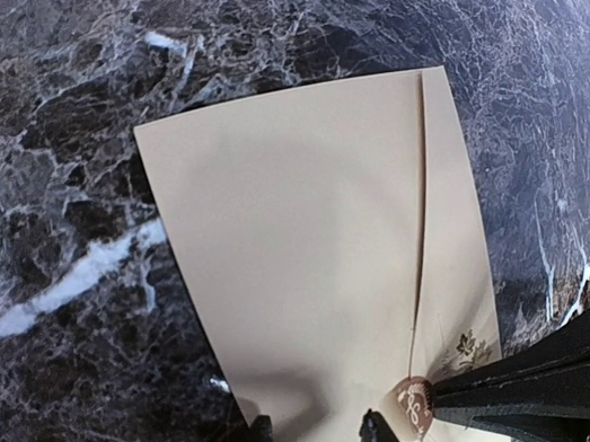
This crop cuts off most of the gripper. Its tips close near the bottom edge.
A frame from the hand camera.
**Seen from my wrist camera, is the envelope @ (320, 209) above or below my line, and how far?**
4.8 centimeters up

**How far should the end effector advance along its axis to be level with the envelope?**
around 3.6 centimeters

